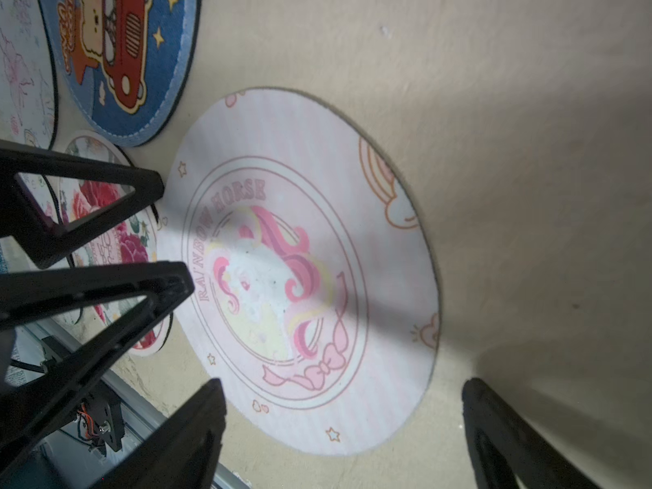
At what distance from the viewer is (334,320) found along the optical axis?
0.13 m

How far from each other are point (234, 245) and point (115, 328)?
62 millimetres

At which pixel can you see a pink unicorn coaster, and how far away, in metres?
[305,271], 0.132 metres

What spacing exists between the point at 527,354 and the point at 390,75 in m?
0.10

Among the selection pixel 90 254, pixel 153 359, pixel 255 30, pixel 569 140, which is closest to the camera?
pixel 569 140

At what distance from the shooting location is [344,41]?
0.328 ft

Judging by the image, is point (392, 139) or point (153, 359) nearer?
point (392, 139)

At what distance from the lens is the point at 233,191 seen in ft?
0.49

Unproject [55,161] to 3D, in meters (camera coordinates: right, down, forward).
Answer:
(-0.145, -0.042, 0.158)

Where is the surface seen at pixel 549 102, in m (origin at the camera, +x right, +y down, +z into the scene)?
(0.062, -0.037, 0.072)

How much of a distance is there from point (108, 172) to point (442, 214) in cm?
18.6

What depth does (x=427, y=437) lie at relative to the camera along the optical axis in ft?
0.38

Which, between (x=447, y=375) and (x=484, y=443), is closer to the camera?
(x=484, y=443)

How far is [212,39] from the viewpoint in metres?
0.14

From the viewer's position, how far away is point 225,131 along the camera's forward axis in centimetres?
14.2

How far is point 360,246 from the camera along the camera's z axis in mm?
113

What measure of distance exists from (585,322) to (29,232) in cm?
25.8

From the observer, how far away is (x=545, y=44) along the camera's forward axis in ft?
0.23
